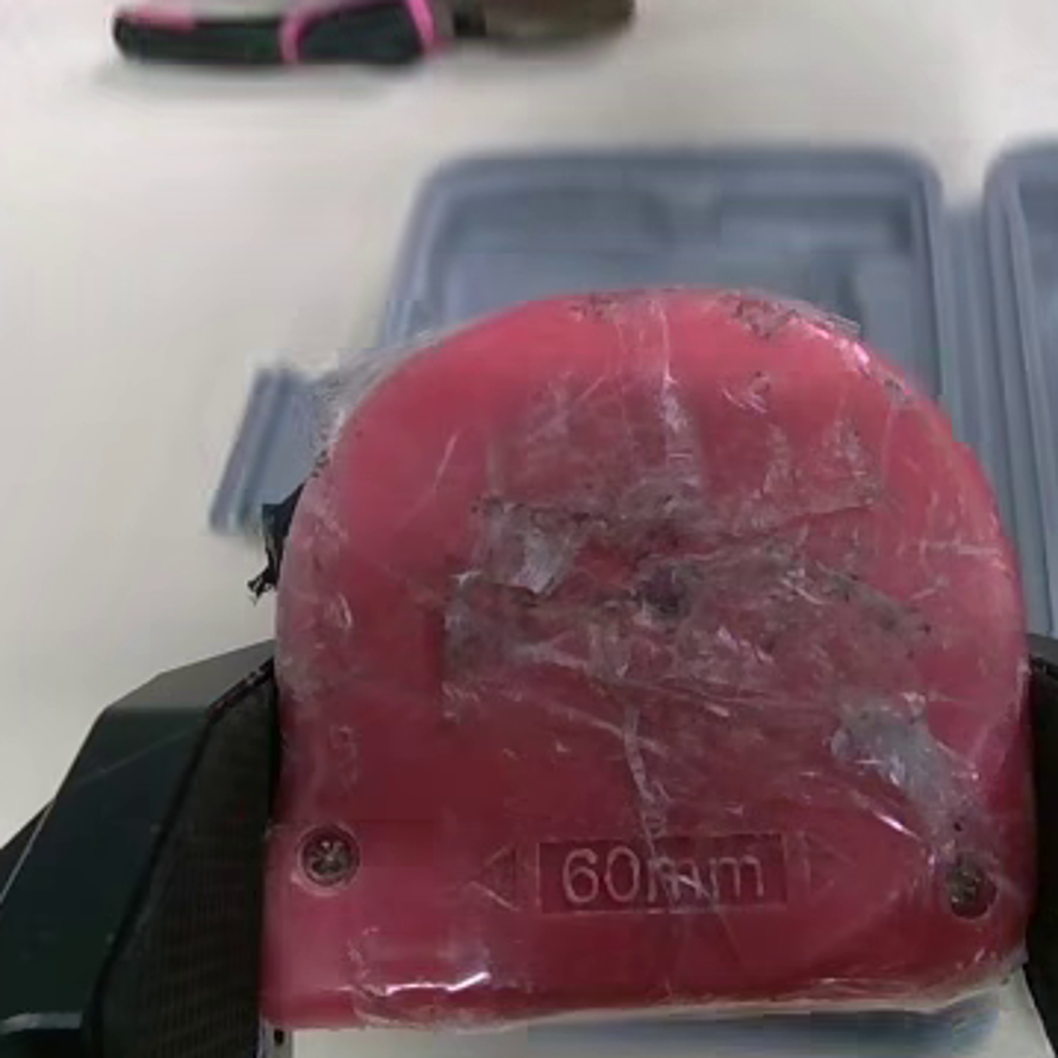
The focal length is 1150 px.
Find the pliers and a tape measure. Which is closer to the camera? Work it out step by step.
Pliers: pixel (375, 10), depth ~ 32.8 cm
Tape measure: pixel (661, 658), depth ~ 8.5 cm
Compare the depths: 8.5 < 32.8
Answer: tape measure
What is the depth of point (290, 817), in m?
0.085
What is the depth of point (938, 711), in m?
0.083
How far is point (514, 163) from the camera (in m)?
0.280
